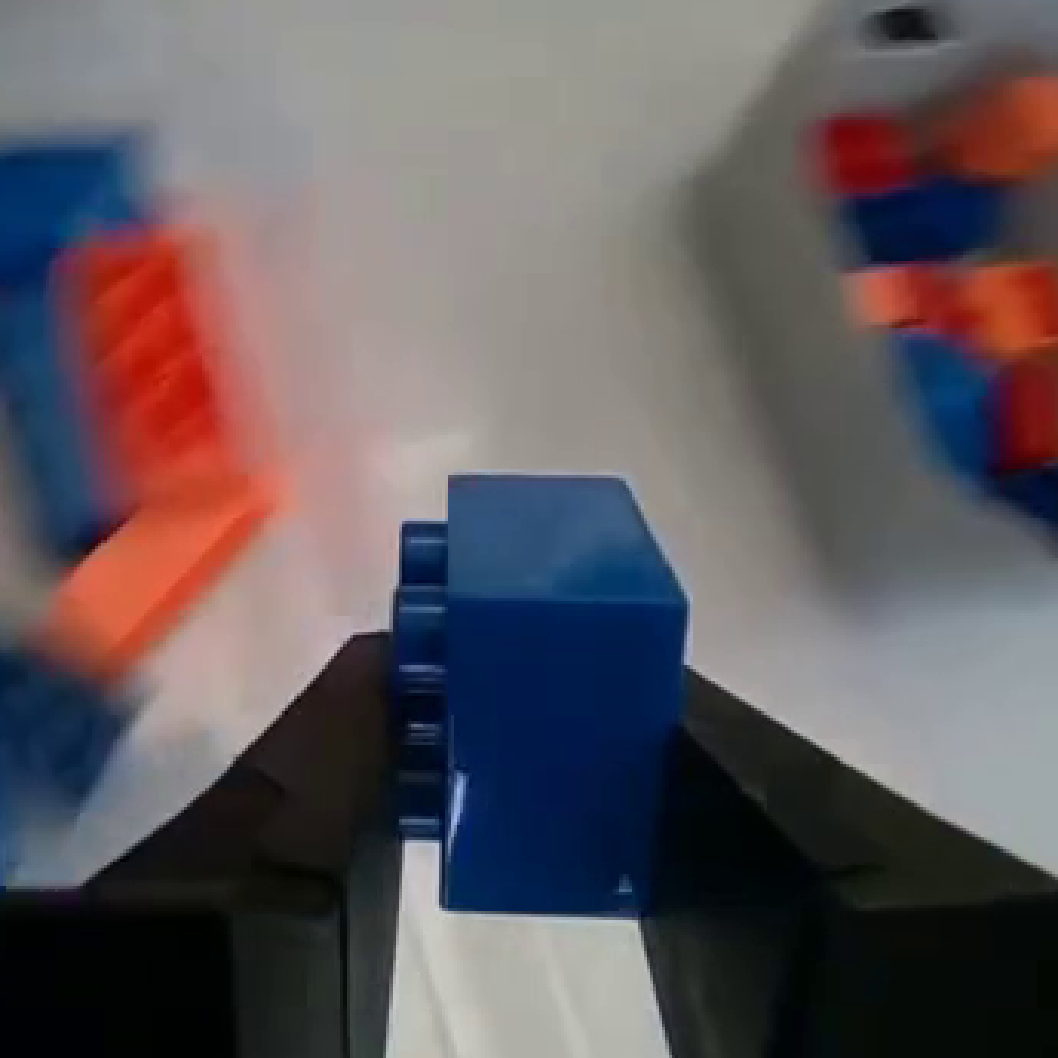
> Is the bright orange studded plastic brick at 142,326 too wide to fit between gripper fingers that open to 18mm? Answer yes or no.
yes
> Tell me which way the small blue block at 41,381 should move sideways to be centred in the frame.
right
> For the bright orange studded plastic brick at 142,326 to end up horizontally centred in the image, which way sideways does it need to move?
right
